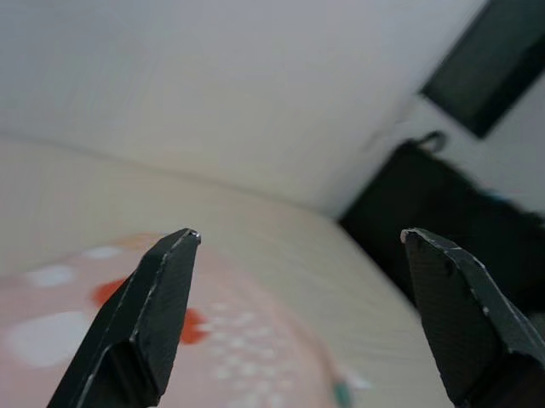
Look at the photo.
Operator: Please identify which of the spot at pixel (29, 294) and the spot at pixel (118, 395) is nearest the camera.
Robot: the spot at pixel (118, 395)
Operator: Please identify which of the spot at pixel (517, 387) and the spot at pixel (301, 365) is nearest the camera.
Robot: the spot at pixel (517, 387)
Operator: Please identify which of the spot at pixel (76, 371) and the spot at pixel (305, 377) is nearest the camera.
Robot: the spot at pixel (76, 371)
Operator: Where along the depth axis is the spot at pixel (266, 363), counting from the camera (mm)?
Robot: 378 mm
Operator: How far are the spot at pixel (305, 377) and the spot at pixel (118, 395) from each other (mm)?
Robot: 380 mm
